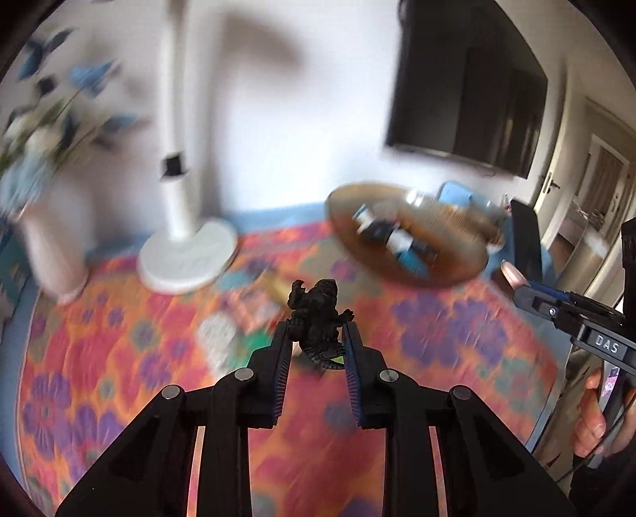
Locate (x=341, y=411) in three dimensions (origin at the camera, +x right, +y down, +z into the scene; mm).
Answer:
(24, 133, 195)

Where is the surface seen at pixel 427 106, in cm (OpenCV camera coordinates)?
(21.7, -30.8, 36.1)

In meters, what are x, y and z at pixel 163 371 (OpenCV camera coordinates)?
(-0.155, 0.107, 0.197)

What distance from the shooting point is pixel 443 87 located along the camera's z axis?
0.341m

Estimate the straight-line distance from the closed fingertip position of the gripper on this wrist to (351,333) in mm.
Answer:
30

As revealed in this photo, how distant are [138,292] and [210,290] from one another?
107mm

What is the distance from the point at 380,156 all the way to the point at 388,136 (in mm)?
132

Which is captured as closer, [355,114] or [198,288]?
[198,288]

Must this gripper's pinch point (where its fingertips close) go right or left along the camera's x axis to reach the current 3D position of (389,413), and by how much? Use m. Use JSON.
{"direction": "right", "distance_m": 0.023}

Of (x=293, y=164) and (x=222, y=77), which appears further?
(x=293, y=164)

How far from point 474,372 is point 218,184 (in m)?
0.491

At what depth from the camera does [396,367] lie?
235mm

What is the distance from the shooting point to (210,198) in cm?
41.2

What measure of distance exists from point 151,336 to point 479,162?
80.6 centimetres

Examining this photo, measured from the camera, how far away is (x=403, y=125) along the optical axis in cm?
37.4

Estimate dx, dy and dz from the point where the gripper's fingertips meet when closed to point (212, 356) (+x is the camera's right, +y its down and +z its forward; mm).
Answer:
(-99, 53, 79)

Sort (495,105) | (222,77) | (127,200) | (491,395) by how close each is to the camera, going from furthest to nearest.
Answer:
1. (495,105)
2. (127,200)
3. (222,77)
4. (491,395)

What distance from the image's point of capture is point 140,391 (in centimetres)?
17.2

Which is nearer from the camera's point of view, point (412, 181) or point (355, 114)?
point (355, 114)

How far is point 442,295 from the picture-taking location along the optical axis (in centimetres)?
32.6

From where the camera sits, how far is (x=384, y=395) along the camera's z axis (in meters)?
0.071

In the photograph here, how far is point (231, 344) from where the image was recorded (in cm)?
22.1

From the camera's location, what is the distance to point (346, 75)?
0.359 metres

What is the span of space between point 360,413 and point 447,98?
55.5 centimetres

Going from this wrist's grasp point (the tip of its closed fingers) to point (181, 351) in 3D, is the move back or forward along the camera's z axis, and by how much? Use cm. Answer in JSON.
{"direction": "forward", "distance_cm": 8.9}

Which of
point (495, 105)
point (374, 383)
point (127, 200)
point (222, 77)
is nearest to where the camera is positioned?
point (374, 383)

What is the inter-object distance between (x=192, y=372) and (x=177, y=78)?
13.51 inches
